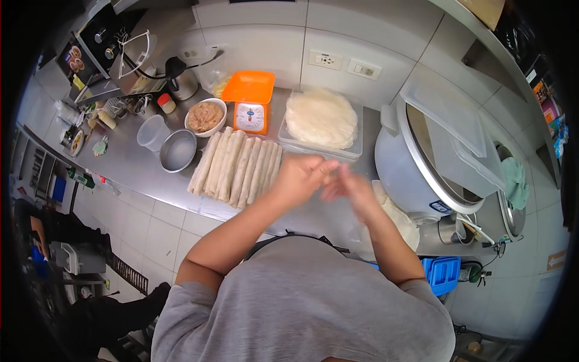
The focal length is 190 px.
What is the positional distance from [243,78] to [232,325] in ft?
2.12

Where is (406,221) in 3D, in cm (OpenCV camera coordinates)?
(38.2, 12.1, 52.4)

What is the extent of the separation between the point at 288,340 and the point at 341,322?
6.4 centimetres

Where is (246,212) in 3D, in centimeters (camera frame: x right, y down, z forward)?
(-7.7, 4.6, 30.7)

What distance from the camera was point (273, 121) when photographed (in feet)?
2.24

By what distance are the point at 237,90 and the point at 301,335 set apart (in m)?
0.64

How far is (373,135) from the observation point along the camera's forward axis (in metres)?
0.62

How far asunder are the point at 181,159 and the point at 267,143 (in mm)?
329

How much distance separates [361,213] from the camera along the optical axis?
32.6 centimetres

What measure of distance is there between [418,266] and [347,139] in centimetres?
47.5

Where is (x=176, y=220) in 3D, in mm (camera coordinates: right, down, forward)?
(-1035, 308, 1399)

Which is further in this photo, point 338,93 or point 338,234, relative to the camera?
point 338,93

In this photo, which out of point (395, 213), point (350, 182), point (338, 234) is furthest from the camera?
point (338, 234)

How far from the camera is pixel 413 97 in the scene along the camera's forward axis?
12.15 inches

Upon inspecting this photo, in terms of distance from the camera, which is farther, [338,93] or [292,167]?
[338,93]

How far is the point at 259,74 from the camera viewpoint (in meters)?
0.53

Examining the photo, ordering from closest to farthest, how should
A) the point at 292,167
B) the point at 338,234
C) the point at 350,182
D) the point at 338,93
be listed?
the point at 292,167 < the point at 350,182 < the point at 338,234 < the point at 338,93

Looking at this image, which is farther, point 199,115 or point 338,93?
point 338,93

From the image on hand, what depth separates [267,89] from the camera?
52.5 centimetres

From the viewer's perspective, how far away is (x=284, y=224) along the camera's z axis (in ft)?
2.38

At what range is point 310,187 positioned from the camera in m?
0.27

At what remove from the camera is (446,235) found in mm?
549

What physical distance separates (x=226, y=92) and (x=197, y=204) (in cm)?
39.0
